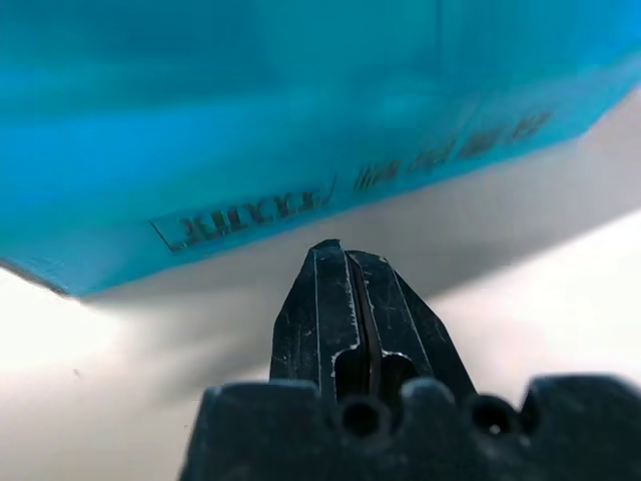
closer to camera (the spot at x=469, y=315 vs the spot at x=371, y=333): spot at x=371, y=333
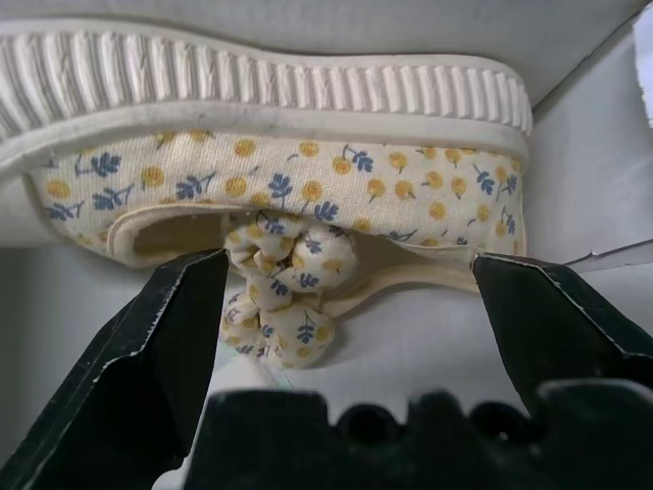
closer to camera (the spot at x=237, y=259 vs the spot at x=517, y=289): spot at x=517, y=289
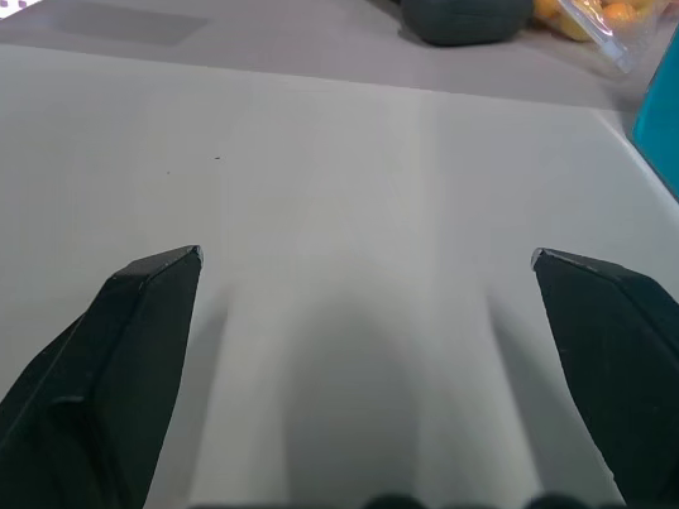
closer to camera (the spot at x=568, y=96 vs the spot at x=639, y=347): spot at x=639, y=347
